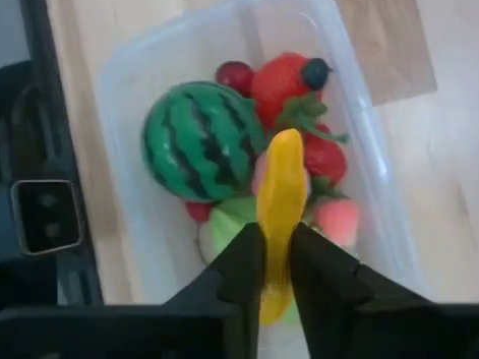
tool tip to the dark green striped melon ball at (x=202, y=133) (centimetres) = 5.7
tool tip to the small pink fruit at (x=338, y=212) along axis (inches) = 2.0
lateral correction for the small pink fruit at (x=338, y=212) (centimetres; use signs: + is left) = -3.6
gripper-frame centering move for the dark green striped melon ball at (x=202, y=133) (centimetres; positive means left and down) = [2.8, -2.4]
